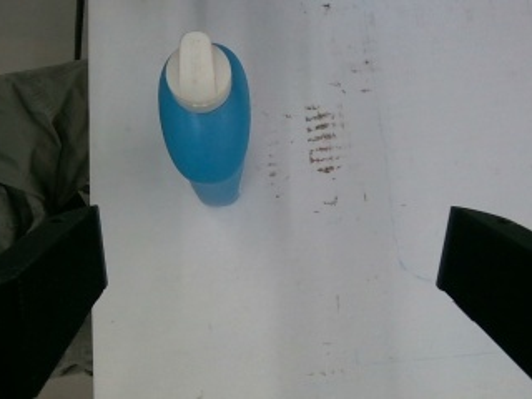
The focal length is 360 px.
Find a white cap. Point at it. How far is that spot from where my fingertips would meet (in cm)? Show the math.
Where the fingertips would meet: at (265, 220), depth ≈ 11.2 cm
White cap: at (200, 75), depth ≈ 17.2 cm
Forward = object depth - fingertip depth = 17.2 - 11.2 = 6.0 cm
Right of the fingertips ≈ -2.6 cm
Down from the fingertips ≈ -6.5 cm
Distance = sqrt(forward^2 + right^2 + down^2) = sqrt(6.0^2 + (-2.6)^2 + (-6.5)^2) = 9.2 cm
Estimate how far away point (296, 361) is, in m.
0.34
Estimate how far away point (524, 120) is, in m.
0.37
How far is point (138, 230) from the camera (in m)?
0.36
